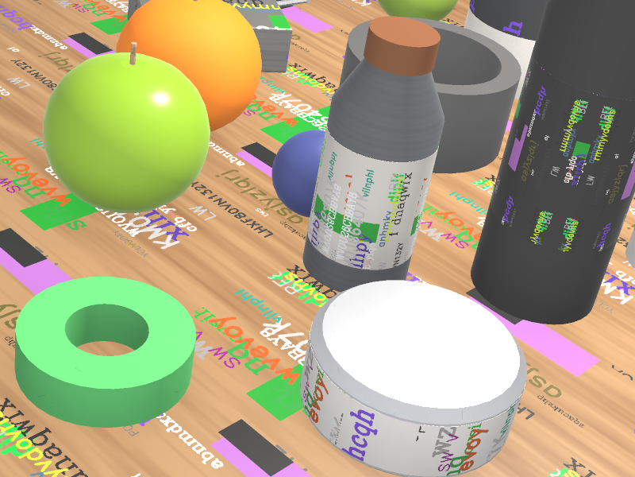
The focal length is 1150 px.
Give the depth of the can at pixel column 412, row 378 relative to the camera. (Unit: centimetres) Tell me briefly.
Somewhere near 42.0 cm.
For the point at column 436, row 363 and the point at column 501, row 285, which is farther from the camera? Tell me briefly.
The point at column 501, row 285, I'd say.
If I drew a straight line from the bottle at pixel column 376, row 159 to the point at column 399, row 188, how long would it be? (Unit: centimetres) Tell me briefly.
Estimated: 1.8 cm.
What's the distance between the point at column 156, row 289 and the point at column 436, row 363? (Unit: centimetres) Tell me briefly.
Roughly 11.9 cm.
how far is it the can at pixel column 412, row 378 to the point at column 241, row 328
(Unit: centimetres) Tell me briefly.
About 9.4 cm apart.
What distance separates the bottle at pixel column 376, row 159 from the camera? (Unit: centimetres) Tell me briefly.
47.9 cm from the camera.
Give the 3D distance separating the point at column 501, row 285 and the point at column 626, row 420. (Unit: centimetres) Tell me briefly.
That's roughly 8.4 cm.
